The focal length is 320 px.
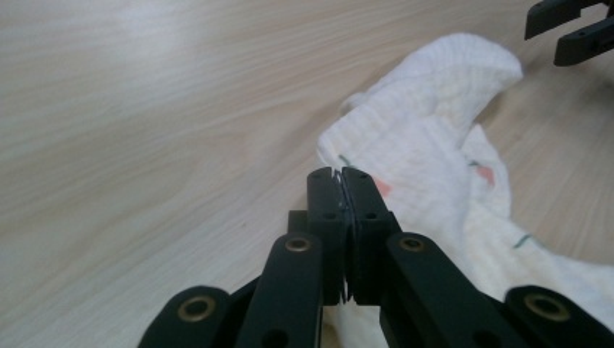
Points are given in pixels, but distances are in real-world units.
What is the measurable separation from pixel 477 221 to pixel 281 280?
154mm

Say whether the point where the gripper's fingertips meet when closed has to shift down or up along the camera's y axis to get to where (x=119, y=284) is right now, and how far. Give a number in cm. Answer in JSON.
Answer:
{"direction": "down", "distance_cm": 3.7}

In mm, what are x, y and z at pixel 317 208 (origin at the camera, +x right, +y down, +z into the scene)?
(3, 9, 83)

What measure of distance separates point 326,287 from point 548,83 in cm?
32.4

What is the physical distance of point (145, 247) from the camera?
0.446 feet

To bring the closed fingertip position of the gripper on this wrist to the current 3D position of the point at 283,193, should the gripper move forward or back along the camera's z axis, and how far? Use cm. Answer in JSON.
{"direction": "forward", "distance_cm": 5.1}

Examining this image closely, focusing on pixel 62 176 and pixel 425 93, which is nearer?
pixel 62 176

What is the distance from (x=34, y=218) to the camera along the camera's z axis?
13.2 cm

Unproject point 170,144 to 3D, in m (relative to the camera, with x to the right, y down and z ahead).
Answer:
(-0.072, -0.016, 0.166)

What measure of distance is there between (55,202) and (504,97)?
308 millimetres

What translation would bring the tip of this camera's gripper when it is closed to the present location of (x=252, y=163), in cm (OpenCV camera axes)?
(-3.9, -1.3, 5.7)

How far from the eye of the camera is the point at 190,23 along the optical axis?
0.222 metres

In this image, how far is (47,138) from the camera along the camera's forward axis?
15.2 centimetres

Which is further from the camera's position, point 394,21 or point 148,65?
point 394,21

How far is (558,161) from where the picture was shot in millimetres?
229

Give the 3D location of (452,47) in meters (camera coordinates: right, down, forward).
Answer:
(0.108, -0.094, 0.231)

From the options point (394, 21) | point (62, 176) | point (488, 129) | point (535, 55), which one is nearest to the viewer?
point (62, 176)

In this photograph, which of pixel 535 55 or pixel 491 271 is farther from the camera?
pixel 535 55

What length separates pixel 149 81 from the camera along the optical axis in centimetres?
18.5

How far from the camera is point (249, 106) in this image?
0.192 metres

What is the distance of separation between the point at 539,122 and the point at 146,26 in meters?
0.303

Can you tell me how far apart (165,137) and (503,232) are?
0.192 metres

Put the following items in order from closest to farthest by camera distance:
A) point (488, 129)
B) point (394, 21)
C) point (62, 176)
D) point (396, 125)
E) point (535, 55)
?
point (62, 176) → point (396, 125) → point (488, 129) → point (394, 21) → point (535, 55)

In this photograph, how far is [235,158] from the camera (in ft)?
0.557

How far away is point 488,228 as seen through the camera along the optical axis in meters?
0.174

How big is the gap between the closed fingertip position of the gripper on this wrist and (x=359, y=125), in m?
0.076

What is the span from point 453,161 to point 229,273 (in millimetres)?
137
